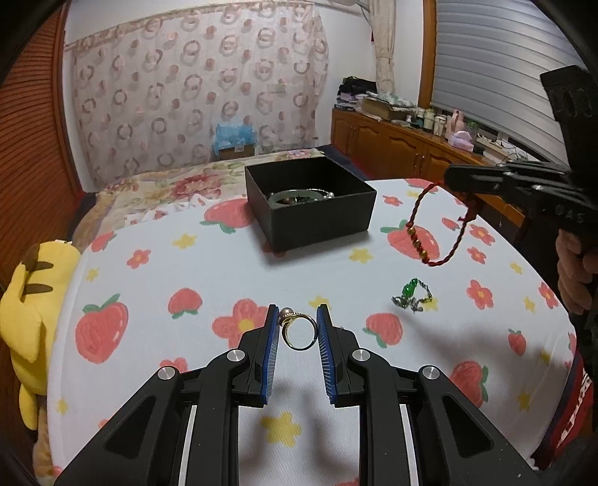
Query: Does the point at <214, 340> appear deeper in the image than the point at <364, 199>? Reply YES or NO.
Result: NO
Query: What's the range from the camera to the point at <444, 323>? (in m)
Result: 0.184
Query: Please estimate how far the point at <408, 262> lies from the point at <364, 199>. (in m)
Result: 0.088
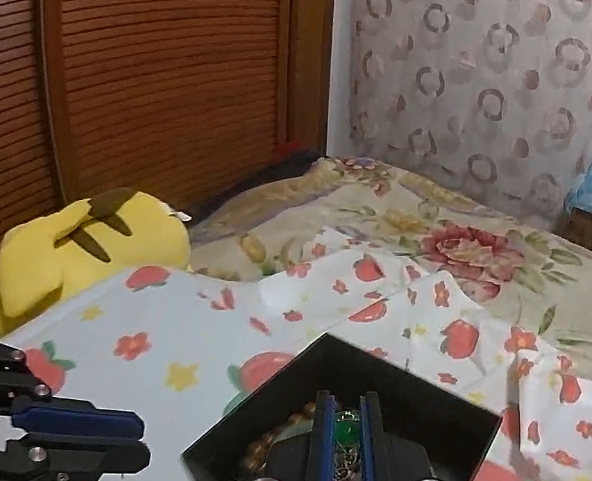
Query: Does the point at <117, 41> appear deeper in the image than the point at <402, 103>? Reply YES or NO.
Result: NO
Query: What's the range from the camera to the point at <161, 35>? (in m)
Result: 0.907
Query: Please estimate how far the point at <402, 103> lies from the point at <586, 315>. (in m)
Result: 1.533
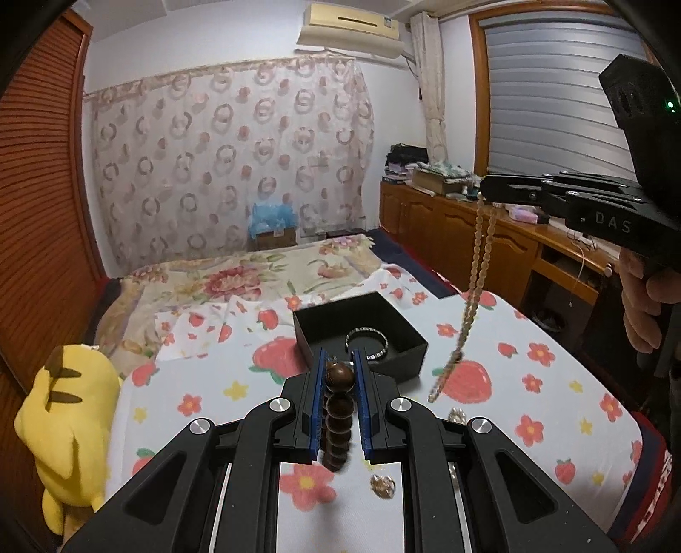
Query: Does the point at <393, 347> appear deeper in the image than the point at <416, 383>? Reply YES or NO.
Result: YES
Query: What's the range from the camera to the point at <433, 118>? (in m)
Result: 1.734
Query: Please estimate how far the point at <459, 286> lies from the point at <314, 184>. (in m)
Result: 1.367
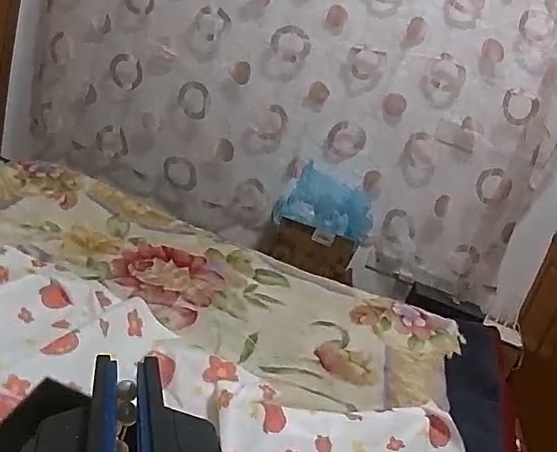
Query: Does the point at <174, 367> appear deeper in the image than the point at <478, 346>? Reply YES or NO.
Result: NO
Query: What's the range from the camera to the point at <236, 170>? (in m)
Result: 2.152
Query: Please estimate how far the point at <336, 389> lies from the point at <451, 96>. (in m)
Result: 1.354
